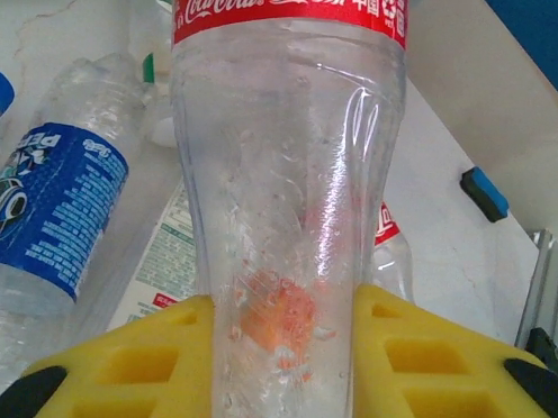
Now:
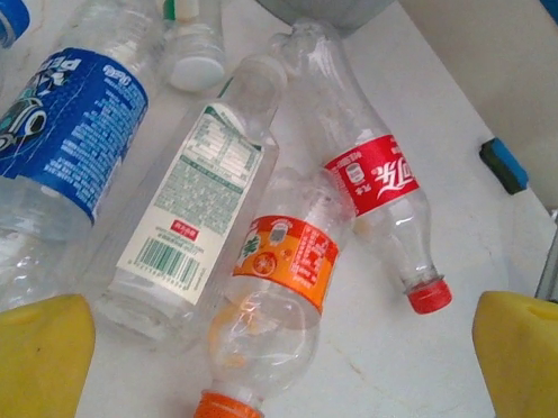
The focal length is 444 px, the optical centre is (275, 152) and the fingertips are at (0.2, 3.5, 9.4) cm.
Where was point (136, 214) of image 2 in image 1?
[119, 288]
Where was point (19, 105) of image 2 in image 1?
[0, 185]
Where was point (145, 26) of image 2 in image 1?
[124, 94]
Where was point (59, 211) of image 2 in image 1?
[40, 294]
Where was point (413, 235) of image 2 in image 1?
[395, 279]
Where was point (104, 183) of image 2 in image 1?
[85, 259]
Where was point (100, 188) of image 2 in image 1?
[82, 265]
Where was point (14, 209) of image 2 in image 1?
out of view
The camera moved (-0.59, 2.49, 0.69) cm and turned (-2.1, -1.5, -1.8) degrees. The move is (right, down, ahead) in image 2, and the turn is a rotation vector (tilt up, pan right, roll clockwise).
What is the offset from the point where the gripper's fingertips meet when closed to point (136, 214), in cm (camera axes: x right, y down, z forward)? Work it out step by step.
Match in image 1: (119, 288)
Lens distortion: small
With the camera's turn undone = (119, 288) rotated by (2.1, 1.5, 1.8) degrees = (130, 265)
Disparity in y = 265 - 214 = 51 px
Pixels from centre = 265 - 152 = 113 px
Depth = (focal length * move down - pixels from centre * move ahead) / disparity = (444 * 2.49 - 113 * 0.69) / 51 = (1105.56 - 77.97) / 51 = 1027.59 / 51 = 20.1 cm
Right of the camera = (x - centre x) * depth / focal length = (136 - 275) * 20.1 / 444 = -6.3 cm
Down from the camera = (y - centre y) * depth / focal length = (214 - 152) * 20.1 / 444 = 2.8 cm
Offset = (right, down, depth) - fingertips = (-6.3, 2.8, 20.1) - (0.2, 3.5, 9.4) = (-6.5, -0.7, 10.7) cm
If I closed now, would that point be between the fingertips? no
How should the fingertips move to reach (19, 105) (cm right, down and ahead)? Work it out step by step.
Match in image 1: (0, 185)
Lens distortion: small
With the camera's turn undone = (0, 185) rotated by (2.1, 1.5, 1.8) degrees = (16, 160)
Disparity in y = 160 - 105 = 55 px
Pixels from centre = 160 - 152 = 8 px
Depth = (focal length * move down - pixels from centre * move ahead) / disparity = (444 * 2.49 - 8 * 0.69) / 55 = (1105.56 - 5.52) / 55 = 1100.04 / 55 = 20.0 cm
Right of the camera = (x - centre x) * depth / focal length = (19 - 275) * 20.0 / 444 = -11.5 cm
Down from the camera = (y - centre y) * depth / focal length = (105 - 152) * 20.0 / 444 = -2.1 cm
Offset = (right, down, depth) - fingertips = (-11.5, -2.1, 20.0) - (0.2, 3.5, 9.4) = (-11.7, -5.6, 10.6) cm
If I closed now, would that point be between the fingertips? no
